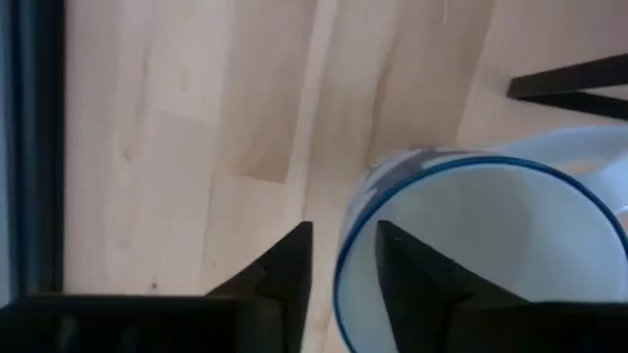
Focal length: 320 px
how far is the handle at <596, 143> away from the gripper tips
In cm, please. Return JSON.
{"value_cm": 16.8}

